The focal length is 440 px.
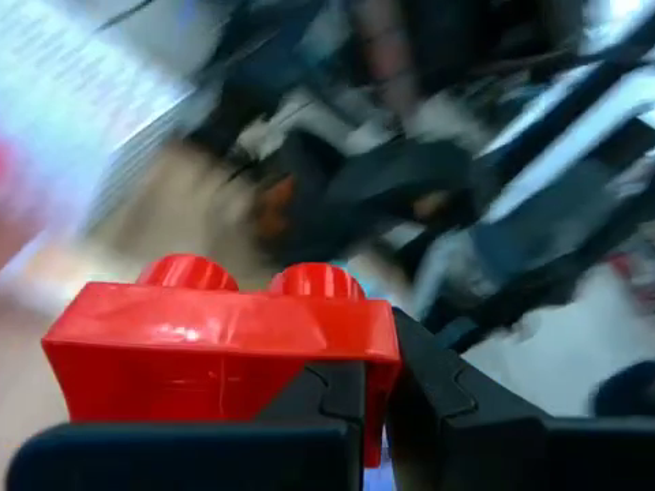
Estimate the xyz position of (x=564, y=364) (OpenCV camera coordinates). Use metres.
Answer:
(1.608, 0.811, 2.967)

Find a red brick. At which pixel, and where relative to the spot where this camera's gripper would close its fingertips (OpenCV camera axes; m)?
(219, 347), offset (-0.030, -0.002, -0.032)

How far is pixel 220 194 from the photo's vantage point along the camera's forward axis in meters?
0.579

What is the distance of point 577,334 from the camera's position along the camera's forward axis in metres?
3.275

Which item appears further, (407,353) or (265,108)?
(265,108)

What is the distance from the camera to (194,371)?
3.08 inches

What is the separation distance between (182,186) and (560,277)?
608 mm

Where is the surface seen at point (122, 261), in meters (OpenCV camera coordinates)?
(-0.191, 0.015, 0.411)

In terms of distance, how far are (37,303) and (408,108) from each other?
303mm

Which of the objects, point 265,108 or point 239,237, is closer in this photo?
point 239,237

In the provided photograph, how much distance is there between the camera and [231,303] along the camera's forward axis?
0.087 metres

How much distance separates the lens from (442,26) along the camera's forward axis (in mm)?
205

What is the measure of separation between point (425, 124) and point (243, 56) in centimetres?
38.9

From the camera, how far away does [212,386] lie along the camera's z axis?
7.9cm

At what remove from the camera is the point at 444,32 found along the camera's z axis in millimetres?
206

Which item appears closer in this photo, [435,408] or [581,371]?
[435,408]

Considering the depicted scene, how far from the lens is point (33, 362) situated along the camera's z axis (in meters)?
0.307

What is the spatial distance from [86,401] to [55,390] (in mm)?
276
